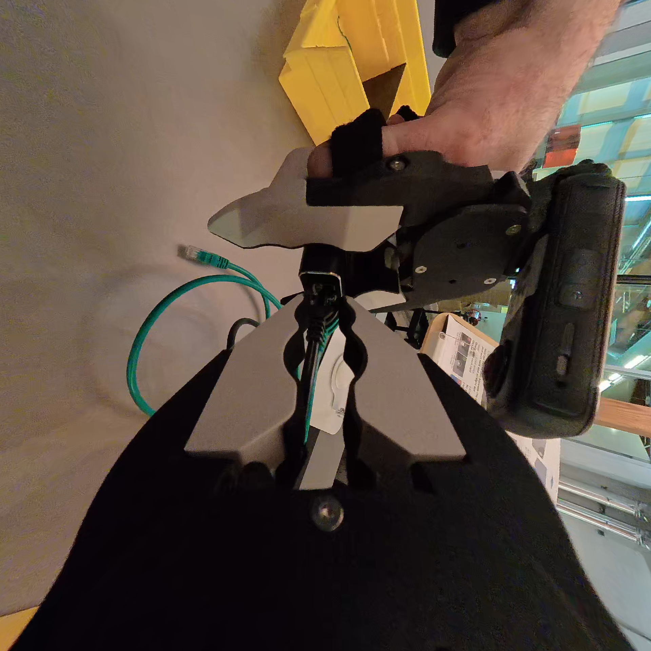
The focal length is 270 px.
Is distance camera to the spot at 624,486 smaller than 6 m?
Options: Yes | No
Yes

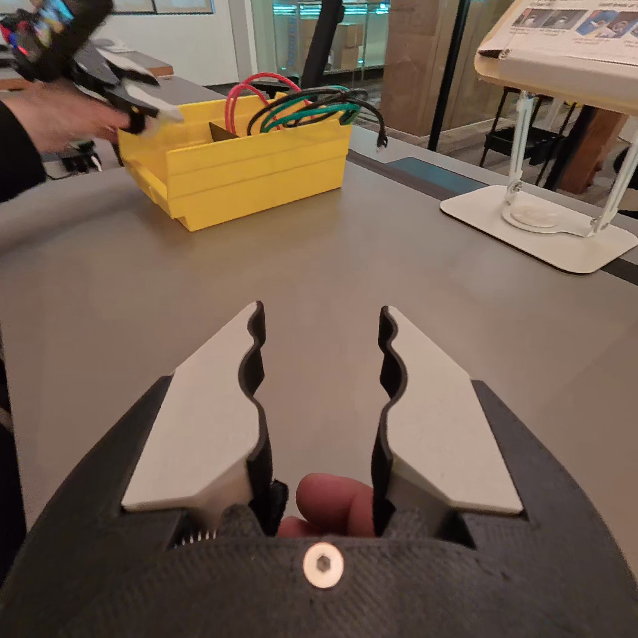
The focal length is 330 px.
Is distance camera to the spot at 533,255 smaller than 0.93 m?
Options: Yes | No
Yes

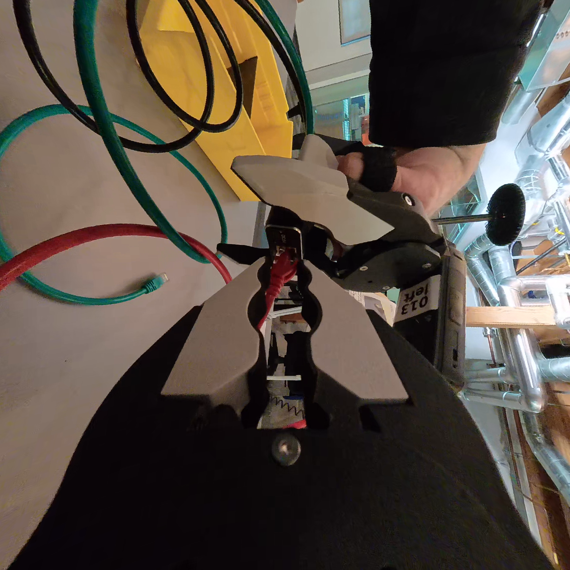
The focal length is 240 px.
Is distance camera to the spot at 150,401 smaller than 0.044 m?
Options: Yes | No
No

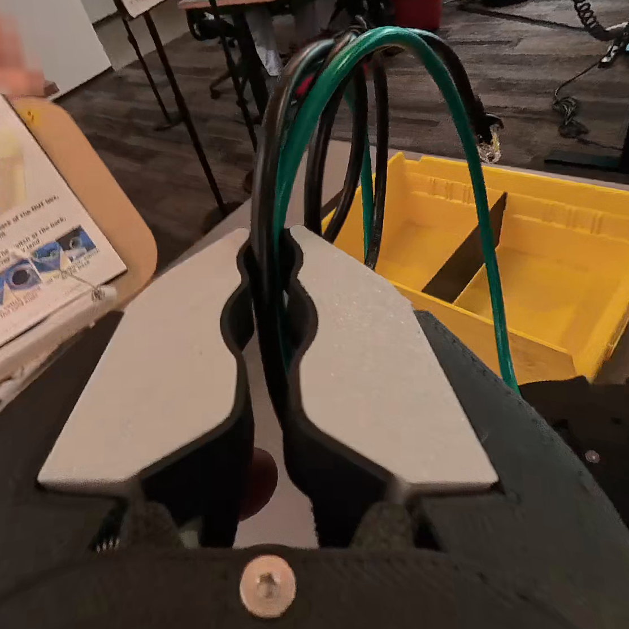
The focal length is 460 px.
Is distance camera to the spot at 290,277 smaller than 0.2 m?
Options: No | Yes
Yes

